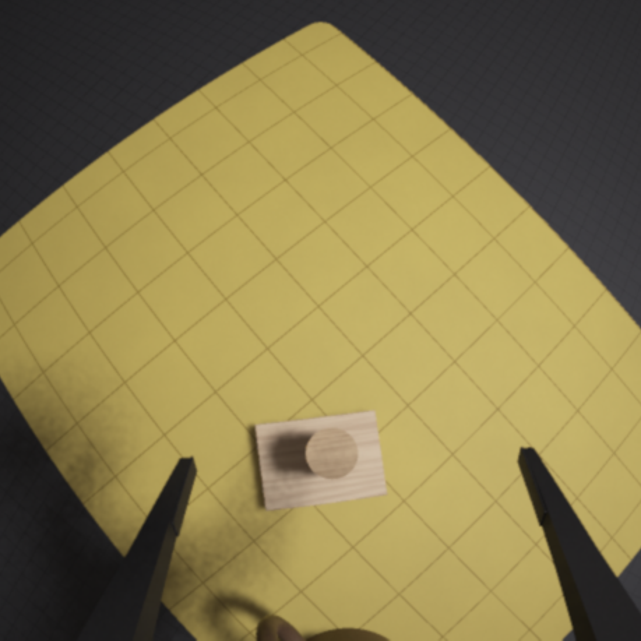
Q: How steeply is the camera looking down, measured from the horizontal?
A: ~75 degrees
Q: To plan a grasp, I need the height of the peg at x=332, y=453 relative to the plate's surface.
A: ~5 cm
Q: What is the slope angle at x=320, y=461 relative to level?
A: ~0 degrees
